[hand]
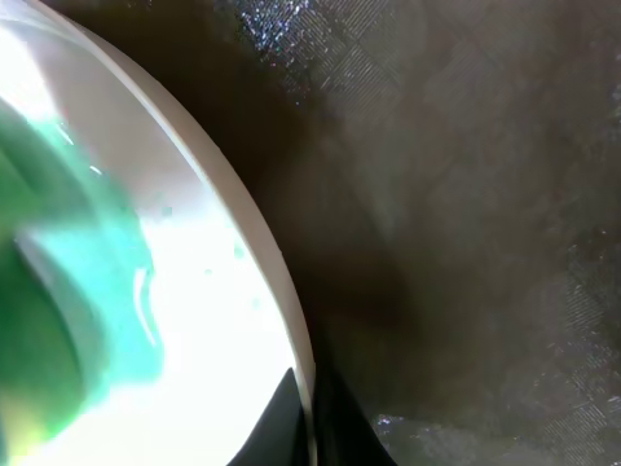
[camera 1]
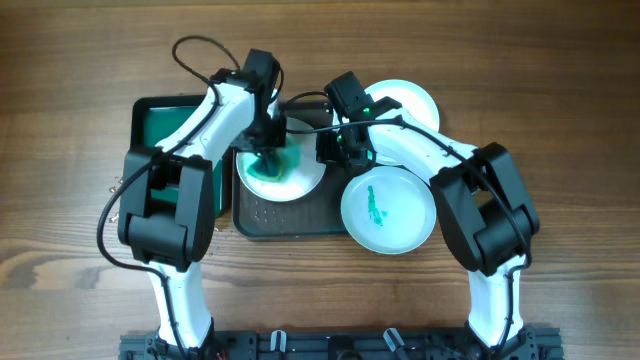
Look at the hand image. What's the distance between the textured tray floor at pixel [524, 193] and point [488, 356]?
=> 0.033 metres.
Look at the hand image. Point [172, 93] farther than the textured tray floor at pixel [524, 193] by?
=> 0.023 metres.
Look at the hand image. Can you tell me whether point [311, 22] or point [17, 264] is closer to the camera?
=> Point [311, 22].
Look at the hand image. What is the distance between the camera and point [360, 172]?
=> 0.081 metres.
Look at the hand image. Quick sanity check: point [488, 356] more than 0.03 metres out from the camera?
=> Yes.
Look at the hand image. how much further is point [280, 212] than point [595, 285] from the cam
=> 0.021 metres.
